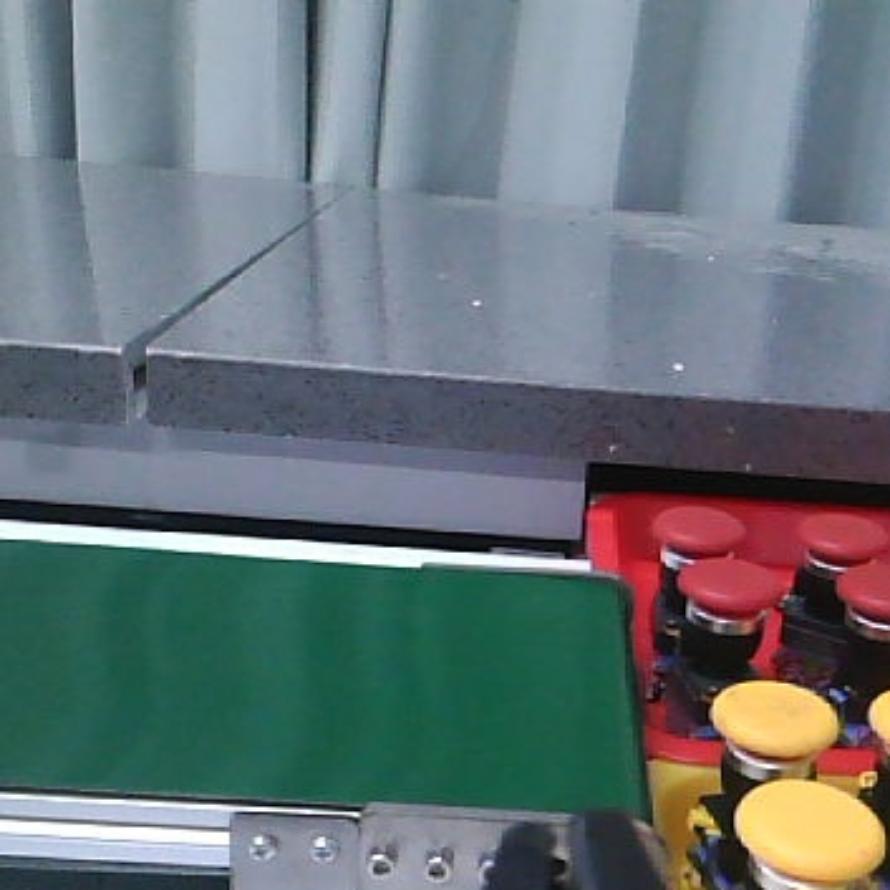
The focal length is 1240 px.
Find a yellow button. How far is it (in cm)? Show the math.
Position in the image: (808, 830)
Edges: (738, 814), (882, 850)
Size in the image = sqrt((882 - 738)^2 + (850 - 814)^2) = 148 px
True size ≈ 3.7 cm
Distance from the camera = focal length * true size / size in the image = 1240 * 3.7 / 148 = 31.0 cm
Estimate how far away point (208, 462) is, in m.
0.632
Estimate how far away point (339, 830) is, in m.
0.322
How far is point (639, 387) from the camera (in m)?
0.607
